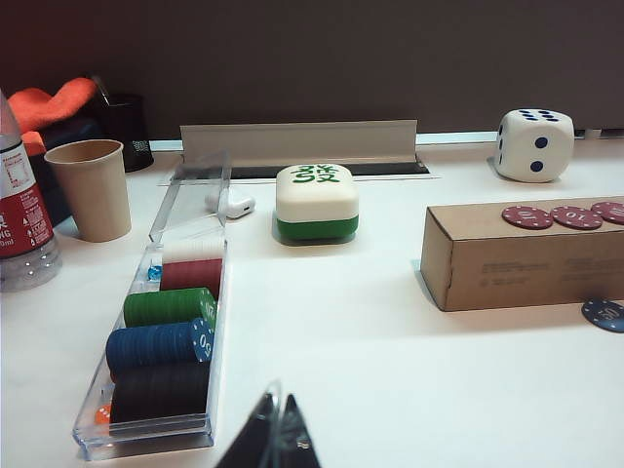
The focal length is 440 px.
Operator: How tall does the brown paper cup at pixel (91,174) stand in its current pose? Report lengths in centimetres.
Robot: 9.4 cm.
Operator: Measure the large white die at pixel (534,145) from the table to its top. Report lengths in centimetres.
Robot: 8.1 cm.
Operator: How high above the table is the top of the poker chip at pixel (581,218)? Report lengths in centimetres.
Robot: 6.9 cm.
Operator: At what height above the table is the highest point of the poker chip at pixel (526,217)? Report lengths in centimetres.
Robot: 7.0 cm.
